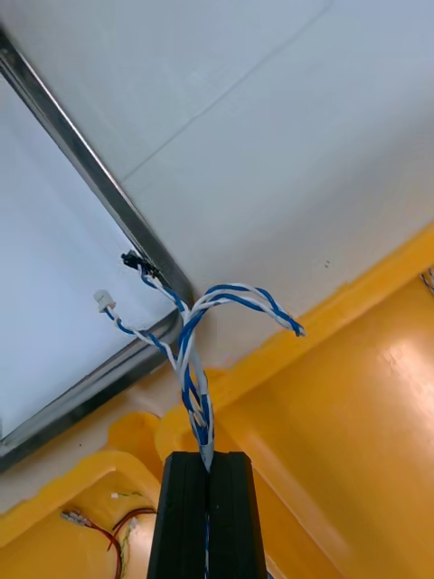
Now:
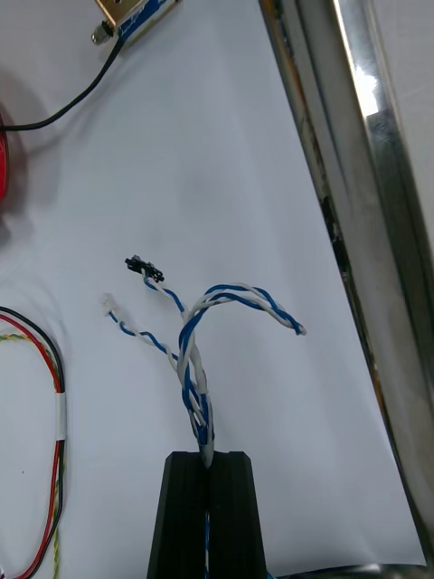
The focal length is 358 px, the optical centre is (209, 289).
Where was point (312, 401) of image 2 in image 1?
[87, 240]
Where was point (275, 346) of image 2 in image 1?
[55, 216]
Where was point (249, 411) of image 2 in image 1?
[57, 260]
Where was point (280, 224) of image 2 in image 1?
[29, 147]
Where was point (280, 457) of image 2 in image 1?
[85, 281]
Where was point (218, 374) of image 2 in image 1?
[33, 246]
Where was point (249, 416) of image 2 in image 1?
[58, 263]
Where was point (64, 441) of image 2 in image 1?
out of view
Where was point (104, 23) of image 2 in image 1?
out of view
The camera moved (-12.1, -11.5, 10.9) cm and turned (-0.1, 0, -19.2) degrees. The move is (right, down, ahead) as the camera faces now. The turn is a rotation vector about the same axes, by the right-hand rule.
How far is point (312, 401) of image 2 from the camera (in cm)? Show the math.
In image 1: (87, 240)
Lens distortion: small
Without the rotation = (87, 240) rotated by (0.1, 0, 19.2) degrees = (110, 202)
Parallax in x = 110 - 312 = -202 px
Pixels from centre = 110 - 209 = -99 px
Depth = (focal length · move right - pixels from centre · move ahead) / parallax = (358 · (-12.1) - (-99) · 10.9) / (-202) = (-4331.8 - (-1079.1)) / (-202) = -3252.7 / (-202) = 16.1 cm
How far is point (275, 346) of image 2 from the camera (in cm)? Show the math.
In image 1: (55, 216)
Lens distortion: small
Without the rotation = (55, 216) rotated by (0.1, 0, 19.2) degrees = (88, 169)
Parallax in x = 88 - 275 = -187 px
Pixels from centre = 88 - 209 = -121 px
Depth = (focal length · move right - pixels from centre · move ahead) / parallax = (358 · (-12.1) - (-121) · 10.9) / (-187) = (-4331.8 - (-1318.9)) / (-187) = -3012.9 / (-187) = 16.1 cm
